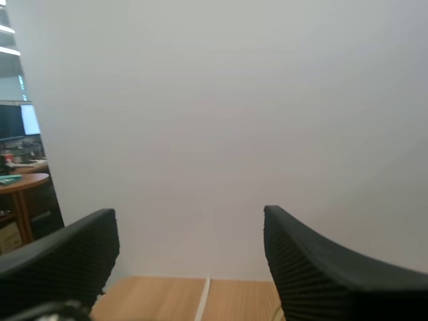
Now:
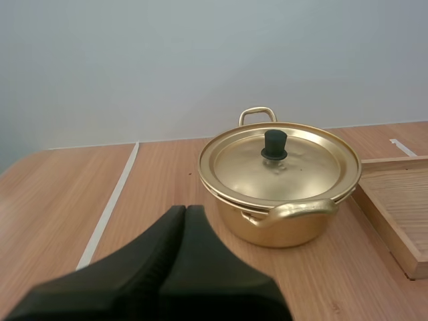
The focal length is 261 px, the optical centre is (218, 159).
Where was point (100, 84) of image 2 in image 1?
[187, 230]
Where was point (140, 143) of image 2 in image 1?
[211, 279]
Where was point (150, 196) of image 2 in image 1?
out of view
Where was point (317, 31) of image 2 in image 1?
[369, 202]
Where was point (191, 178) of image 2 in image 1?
out of view
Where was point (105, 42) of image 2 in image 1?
[197, 202]
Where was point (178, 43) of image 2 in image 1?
[251, 206]
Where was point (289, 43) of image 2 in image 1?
[345, 210]
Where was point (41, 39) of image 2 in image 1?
[152, 197]
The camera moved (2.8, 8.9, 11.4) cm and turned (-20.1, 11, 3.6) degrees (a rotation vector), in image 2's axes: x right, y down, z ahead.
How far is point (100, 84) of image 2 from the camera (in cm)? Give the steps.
Same point in image 1: (187, 230)
Lens distortion: small
With the camera's turn undone = (187, 230) rotated by (20.1, -11, -3.6) degrees = (138, 141)
Parallax in y = 141 - 84 = 57 px
Pixels from centre = 141 - 159 = -18 px
Depth = (focal length * move down - pixels from centre * move ahead) / parallax = (261 * 8.9 - (-18) * 11.4) / 57 = (2322.9 - (-205.2)) / 57 = 2528.1 / 57 = 44.4 cm
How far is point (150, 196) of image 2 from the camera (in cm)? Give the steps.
Same point in image 1: out of view, so can't triangulate
Depth by eye ≈ 35.9 cm
